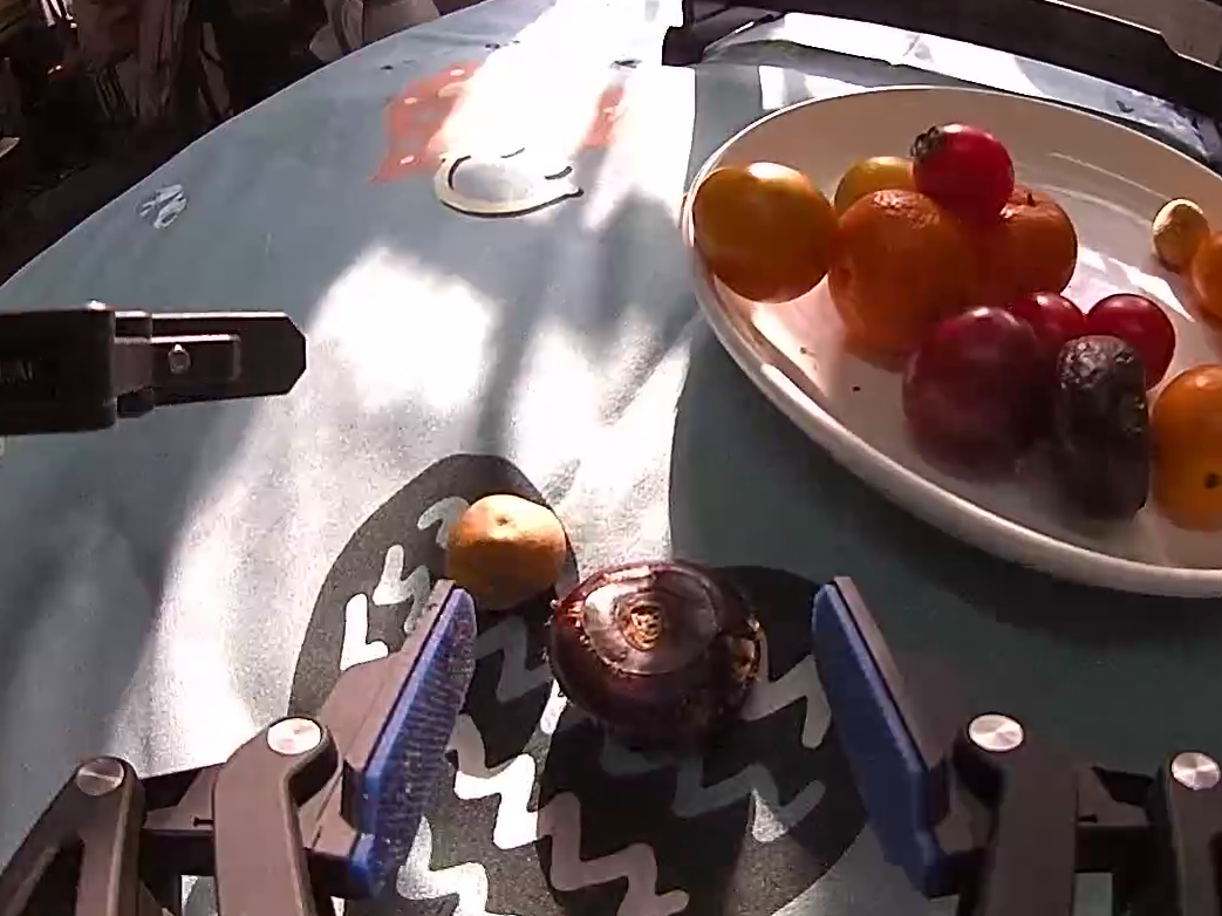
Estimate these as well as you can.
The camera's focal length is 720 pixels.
Does the width of the small orange fruit seen at [759, 220] exceed 7.3 centimeters? Format: JSON
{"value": false}
Does the width of the dark wrinkled fruit seen at [655, 649] exceed 2.8 centimeters? Format: JSON
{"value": true}
Which is farther out, the small orange fruit seen at [759, 220] or the white plate? Format: JSON
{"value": "white plate"}
